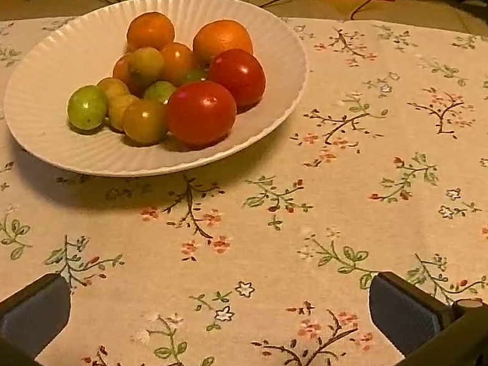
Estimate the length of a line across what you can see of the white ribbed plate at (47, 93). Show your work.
Physical size ≈ 20.7 cm
Edges: (4, 114), (308, 56)
Apparent size = sqrt((308 - 4)^2 + (114 - 56)^2) = 309 px
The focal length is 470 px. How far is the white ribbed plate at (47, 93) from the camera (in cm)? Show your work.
Distance = focal length * physical size / apparent size = 470 * 20.7 / 309 = 31.5 cm
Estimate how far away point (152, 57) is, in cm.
30.5
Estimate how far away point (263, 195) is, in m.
0.277
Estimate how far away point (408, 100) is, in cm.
32.9
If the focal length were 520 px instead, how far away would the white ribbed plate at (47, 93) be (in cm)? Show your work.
Distance = focal length * physical size / apparent size = 520 * 20.7 / 309 = 34.8 cm
